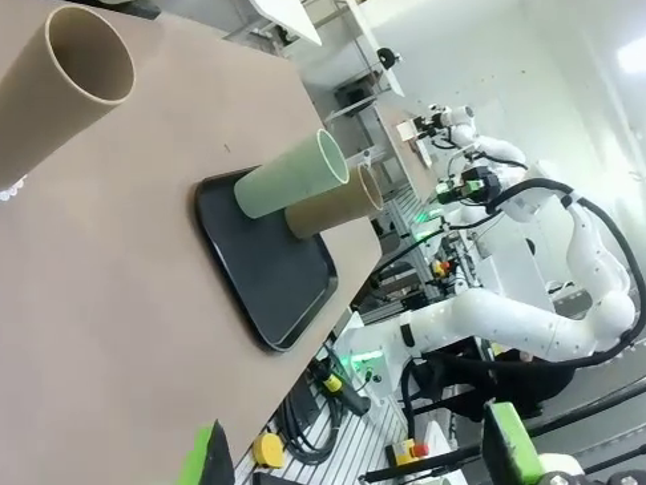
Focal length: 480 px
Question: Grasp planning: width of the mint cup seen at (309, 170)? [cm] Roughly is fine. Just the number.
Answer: 7

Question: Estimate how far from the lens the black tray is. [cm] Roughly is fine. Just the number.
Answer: 74

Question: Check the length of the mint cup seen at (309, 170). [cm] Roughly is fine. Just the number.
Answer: 17

